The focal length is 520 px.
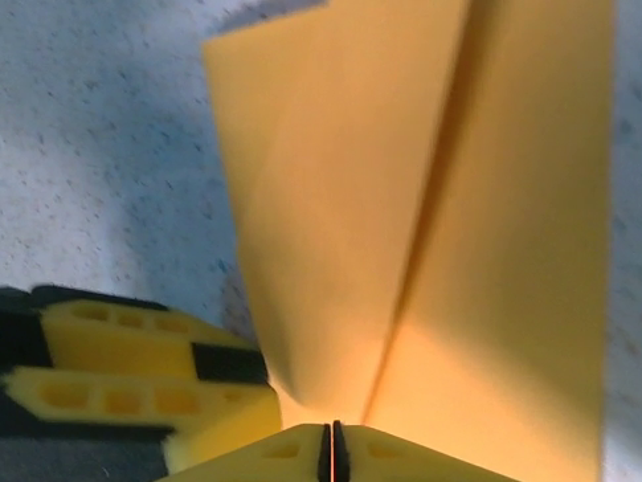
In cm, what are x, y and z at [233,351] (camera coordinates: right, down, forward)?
(-2.5, 3.2, 15.1)

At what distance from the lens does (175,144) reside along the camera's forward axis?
0.164m

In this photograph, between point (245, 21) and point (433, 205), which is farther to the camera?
point (245, 21)

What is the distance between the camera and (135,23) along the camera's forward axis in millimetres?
164

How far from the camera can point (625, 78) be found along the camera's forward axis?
0.078 meters

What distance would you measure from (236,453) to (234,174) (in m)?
0.087

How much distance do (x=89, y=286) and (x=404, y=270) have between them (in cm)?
17.9

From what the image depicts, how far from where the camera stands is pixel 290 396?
0.148 m

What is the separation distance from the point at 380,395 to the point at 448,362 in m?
0.023

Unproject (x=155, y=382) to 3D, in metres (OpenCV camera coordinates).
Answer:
(-0.039, 0.033, 0.120)

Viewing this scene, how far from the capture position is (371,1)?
0.104 metres

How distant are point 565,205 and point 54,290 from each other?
0.142 metres

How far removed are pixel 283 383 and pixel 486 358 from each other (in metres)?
0.065

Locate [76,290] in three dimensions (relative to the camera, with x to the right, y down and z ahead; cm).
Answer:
(-7.6, 1.6, 16.1)

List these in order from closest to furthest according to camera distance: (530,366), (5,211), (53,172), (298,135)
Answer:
(530,366)
(298,135)
(53,172)
(5,211)

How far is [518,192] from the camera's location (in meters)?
0.092

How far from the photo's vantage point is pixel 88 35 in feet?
0.613

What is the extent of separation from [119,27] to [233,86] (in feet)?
0.201

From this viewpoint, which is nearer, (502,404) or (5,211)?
(502,404)

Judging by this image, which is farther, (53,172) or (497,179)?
(53,172)

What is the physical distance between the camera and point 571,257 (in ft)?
0.290

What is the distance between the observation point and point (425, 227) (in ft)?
0.350

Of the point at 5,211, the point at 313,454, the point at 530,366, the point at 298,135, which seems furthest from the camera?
the point at 5,211
